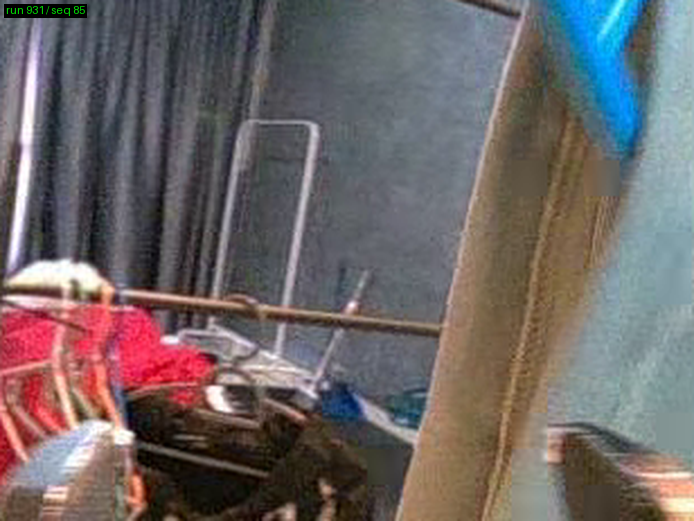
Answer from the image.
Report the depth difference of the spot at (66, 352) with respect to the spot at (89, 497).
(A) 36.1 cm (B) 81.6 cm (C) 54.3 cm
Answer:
(B) 81.6 cm
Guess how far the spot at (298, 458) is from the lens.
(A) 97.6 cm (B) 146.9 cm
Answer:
(A) 97.6 cm
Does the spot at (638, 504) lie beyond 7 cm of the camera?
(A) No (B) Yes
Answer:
(B) Yes
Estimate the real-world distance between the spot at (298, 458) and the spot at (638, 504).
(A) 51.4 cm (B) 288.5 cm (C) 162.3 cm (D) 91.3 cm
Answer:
(D) 91.3 cm
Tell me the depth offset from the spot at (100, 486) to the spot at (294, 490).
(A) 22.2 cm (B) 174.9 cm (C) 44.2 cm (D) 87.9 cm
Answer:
(D) 87.9 cm
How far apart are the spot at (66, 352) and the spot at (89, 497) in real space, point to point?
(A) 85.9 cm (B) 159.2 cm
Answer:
(A) 85.9 cm
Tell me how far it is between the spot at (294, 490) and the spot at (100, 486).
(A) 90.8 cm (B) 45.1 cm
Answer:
(A) 90.8 cm
